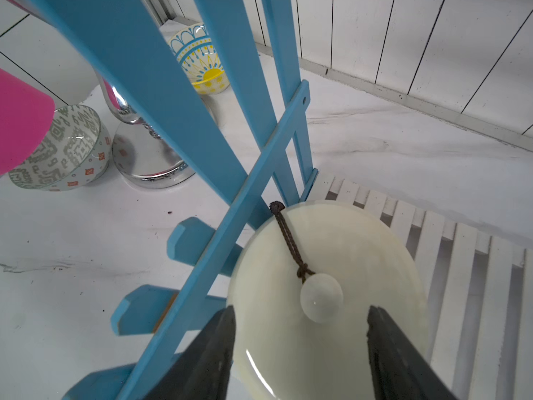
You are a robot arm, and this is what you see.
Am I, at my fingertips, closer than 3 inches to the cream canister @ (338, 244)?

yep

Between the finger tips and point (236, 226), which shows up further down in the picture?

the finger tips

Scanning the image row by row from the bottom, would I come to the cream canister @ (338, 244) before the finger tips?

nope

